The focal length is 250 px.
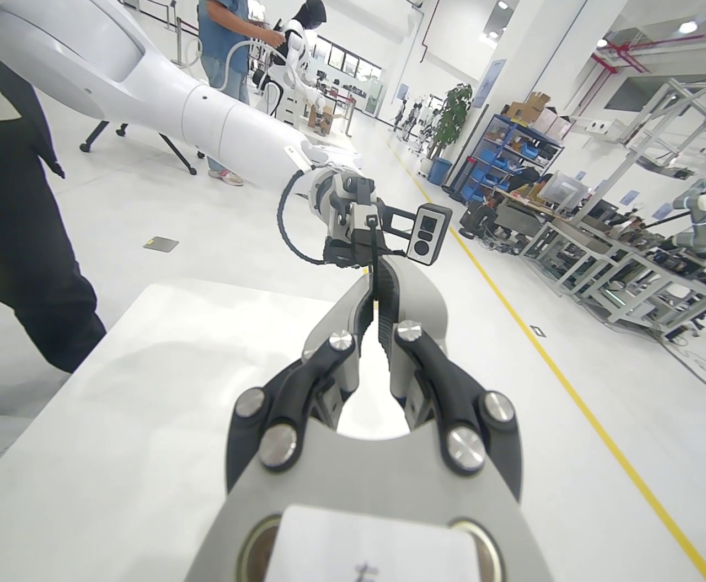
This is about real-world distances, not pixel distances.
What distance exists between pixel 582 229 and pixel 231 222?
4.195 meters

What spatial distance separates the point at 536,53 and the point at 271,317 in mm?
5627

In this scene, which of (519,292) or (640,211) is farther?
(640,211)

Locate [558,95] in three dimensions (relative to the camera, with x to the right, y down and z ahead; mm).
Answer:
(3068, -2950, 4093)

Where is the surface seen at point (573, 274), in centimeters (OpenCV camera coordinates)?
(273.0, 2.9, 336.2)

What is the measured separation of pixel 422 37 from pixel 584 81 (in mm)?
3707

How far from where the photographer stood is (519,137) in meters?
4.210

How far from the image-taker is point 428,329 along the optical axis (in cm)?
9.5

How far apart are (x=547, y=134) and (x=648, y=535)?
4.964m

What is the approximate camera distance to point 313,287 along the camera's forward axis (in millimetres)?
1627

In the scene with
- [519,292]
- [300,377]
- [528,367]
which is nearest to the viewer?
[300,377]

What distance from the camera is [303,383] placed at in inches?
2.83

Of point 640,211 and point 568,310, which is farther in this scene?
point 640,211

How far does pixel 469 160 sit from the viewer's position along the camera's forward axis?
464.7cm

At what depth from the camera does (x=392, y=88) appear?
6.153m

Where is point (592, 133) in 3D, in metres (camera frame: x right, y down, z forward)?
(4.100, -2.611, 4.613)

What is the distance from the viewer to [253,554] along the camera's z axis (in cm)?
4.5

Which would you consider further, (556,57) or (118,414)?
(556,57)

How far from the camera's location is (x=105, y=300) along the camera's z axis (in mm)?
1082

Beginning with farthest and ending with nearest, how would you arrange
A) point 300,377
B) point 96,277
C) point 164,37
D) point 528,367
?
point 164,37
point 528,367
point 96,277
point 300,377

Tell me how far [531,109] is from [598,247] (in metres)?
2.546

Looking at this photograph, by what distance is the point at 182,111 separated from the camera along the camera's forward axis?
0.968ft

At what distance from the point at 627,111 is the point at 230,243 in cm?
731.0
